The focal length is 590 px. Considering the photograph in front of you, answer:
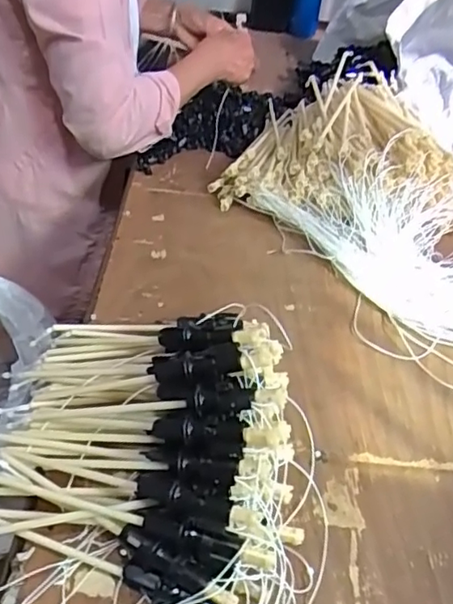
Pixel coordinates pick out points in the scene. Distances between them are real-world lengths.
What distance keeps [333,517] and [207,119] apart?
0.660 m

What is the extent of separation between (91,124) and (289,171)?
253 millimetres

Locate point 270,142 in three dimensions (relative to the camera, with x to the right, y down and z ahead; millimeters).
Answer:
(61, -223, 854)

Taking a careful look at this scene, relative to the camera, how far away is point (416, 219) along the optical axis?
715 mm

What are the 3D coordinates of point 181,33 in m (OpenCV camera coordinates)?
(-0.078, -0.458, 1.045)

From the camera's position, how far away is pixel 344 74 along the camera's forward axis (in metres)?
0.927

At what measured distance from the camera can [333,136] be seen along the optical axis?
778mm

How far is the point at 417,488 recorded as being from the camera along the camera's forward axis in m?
0.486

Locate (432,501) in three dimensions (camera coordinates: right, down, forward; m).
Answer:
(0.167, 0.163, 0.479)

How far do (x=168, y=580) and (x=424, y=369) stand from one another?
341 mm

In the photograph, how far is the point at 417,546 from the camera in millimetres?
448

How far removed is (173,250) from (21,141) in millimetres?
314

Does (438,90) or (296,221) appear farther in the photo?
(438,90)

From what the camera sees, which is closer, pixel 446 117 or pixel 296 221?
pixel 296 221

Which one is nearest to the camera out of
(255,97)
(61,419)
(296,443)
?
(61,419)

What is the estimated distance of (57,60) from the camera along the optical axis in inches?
28.50

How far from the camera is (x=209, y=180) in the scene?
809 millimetres

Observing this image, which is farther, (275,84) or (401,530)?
(275,84)

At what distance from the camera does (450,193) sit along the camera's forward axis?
755mm

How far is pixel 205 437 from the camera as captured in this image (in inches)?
15.51

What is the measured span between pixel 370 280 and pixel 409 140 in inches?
7.94

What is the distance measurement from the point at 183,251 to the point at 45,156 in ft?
0.997

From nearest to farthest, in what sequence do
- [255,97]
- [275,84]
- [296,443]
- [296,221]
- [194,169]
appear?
1. [296,443]
2. [296,221]
3. [194,169]
4. [255,97]
5. [275,84]
